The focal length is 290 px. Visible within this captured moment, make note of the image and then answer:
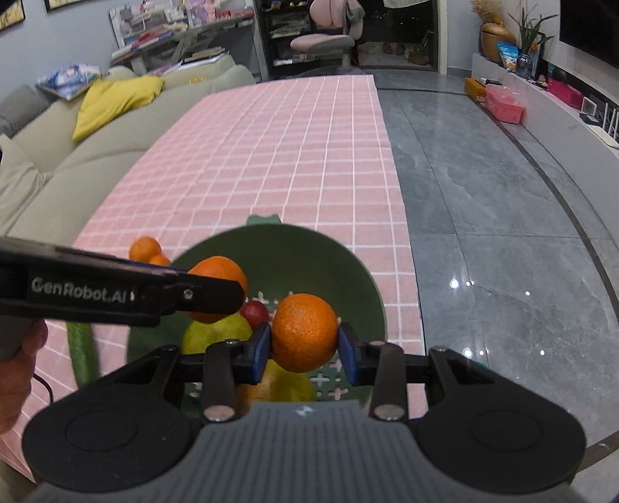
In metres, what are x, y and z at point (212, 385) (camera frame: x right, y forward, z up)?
(-0.024, 0.067, -0.032)

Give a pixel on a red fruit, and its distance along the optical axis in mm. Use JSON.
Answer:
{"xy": [255, 313], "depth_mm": 264}

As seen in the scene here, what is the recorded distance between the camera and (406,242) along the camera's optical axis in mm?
324

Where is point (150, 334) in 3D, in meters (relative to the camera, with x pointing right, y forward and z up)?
(-0.131, 0.213, -0.063)

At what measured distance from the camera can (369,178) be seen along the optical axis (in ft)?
1.353

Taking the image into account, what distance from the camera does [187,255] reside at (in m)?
0.246

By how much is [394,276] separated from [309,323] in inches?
7.31

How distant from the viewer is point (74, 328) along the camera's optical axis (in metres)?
0.262

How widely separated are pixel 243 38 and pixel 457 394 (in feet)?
9.496

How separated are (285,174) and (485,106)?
6.370 ft

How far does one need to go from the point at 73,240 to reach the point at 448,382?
2.178ft

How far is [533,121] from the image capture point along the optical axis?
120.5cm

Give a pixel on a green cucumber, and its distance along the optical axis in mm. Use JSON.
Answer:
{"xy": [80, 351], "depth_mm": 245}

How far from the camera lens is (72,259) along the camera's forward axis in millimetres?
70

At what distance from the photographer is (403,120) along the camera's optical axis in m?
1.438

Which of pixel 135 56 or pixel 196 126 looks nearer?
pixel 196 126

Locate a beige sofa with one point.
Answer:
(58, 155)

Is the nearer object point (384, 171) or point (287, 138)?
point (384, 171)

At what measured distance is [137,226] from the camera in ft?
1.394

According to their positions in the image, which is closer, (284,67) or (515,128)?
(515,128)
